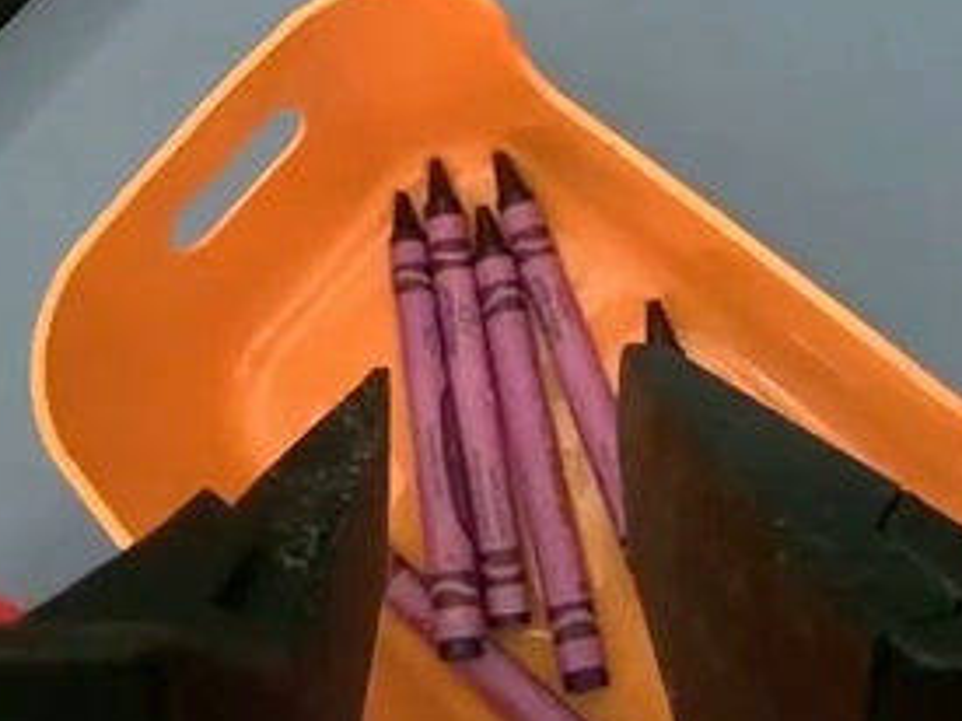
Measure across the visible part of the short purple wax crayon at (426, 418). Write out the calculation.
Actual span: about 8.6 cm
Edge pixels: (395, 212), (463, 655)
Span in pixels = sqrt((463 - 395)^2 + (655 - 212)^2) = 448 px
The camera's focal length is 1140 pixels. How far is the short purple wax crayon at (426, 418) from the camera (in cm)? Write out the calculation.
Distance = focal length * actual span / span in pixels = 1140 * 8.6 / 448 = 21.9 cm
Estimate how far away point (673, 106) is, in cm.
23.6
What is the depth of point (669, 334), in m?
0.21
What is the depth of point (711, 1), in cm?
24.1
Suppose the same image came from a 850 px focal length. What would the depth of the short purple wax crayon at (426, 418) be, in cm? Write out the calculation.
Distance = focal length * actual span / span in pixels = 850 * 8.6 / 448 = 16.3 cm
